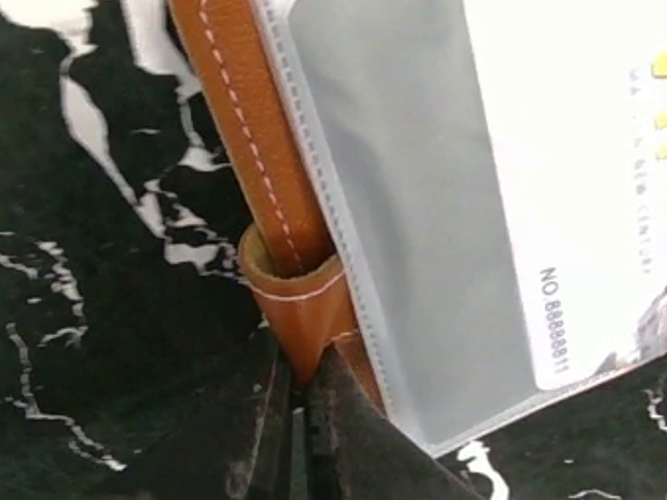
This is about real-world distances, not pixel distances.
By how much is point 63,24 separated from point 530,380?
0.09 m

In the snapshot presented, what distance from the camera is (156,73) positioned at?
0.393ft

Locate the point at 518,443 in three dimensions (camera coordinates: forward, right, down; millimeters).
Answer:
(179, 39, 41)

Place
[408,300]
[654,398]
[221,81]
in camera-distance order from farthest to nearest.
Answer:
[654,398], [408,300], [221,81]

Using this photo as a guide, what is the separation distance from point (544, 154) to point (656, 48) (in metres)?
0.02

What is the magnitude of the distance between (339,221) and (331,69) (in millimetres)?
22

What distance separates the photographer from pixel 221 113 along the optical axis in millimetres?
111

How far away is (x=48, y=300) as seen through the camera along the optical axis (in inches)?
5.37

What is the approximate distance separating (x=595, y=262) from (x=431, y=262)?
28 millimetres

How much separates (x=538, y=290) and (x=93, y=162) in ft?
0.23

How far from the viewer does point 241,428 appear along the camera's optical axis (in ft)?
0.33

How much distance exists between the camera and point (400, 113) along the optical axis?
113mm

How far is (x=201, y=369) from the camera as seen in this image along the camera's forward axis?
150mm

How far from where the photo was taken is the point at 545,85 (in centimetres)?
11.7

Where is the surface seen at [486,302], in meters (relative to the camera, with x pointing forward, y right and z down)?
(0.133, 0.024, 0.008)

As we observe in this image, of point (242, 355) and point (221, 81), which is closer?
point (221, 81)

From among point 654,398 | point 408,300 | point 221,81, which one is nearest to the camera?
point 221,81

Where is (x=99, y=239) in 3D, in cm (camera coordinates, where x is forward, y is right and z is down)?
(13.2, -3.7, -0.2)

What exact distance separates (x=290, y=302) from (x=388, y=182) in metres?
0.02

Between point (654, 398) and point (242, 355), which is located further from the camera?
point (654, 398)

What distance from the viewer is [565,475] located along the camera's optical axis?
188 millimetres

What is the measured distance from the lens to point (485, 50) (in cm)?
11.2
